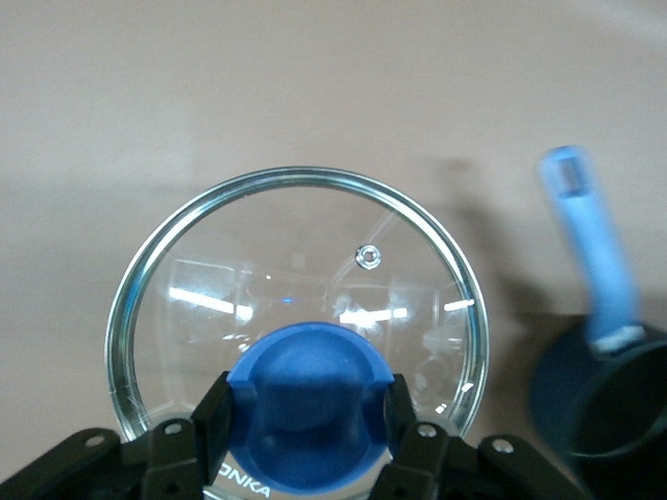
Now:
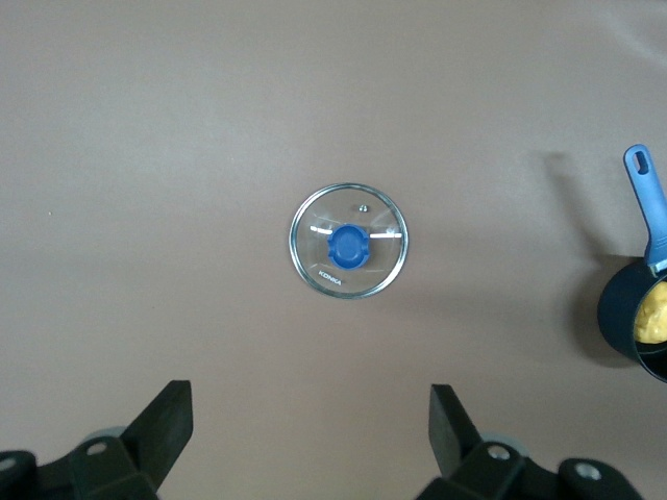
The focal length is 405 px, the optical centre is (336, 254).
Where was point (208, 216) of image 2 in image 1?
out of view
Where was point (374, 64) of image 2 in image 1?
[162, 20]
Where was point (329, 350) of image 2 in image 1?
hidden
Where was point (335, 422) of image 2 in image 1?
out of view
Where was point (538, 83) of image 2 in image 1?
[422, 51]
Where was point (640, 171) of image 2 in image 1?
[570, 191]
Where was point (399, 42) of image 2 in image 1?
out of view
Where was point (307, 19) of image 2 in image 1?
out of view
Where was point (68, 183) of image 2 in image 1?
out of view
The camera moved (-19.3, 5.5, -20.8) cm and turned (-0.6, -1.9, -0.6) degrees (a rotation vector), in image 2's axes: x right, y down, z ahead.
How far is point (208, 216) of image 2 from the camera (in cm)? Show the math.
In image 1: out of view, so can't triangulate
Estimated depth ≈ 59.8 cm
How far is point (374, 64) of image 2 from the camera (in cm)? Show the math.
In image 1: (162, 20)
Lens distortion: small
Corrected for the turn = (162, 20) rotated by (0.6, 1.9, 0.6) degrees = (179, 16)
Parallax in x = 179 - 374 = -195 px
Pixels from centre = 179 - 336 = -157 px
Depth = (focal length · move right - pixels from centre · move ahead) / parallax = (405 · (-19.3) - (-157) · (-20.8)) / (-195) = (-7816.5 - 3265.6) / (-195) = -11082.1 / (-195) = 56.8 cm
